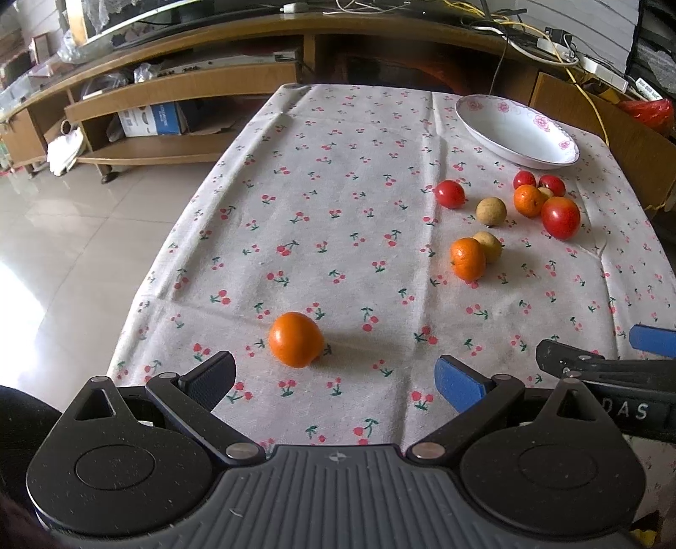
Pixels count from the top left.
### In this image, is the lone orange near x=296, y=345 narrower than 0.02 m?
no

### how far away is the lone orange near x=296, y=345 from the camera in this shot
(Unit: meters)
0.180 m

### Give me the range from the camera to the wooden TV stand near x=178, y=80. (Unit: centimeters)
46.1 cm

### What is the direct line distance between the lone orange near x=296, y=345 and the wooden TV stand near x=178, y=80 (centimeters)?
58.5 cm

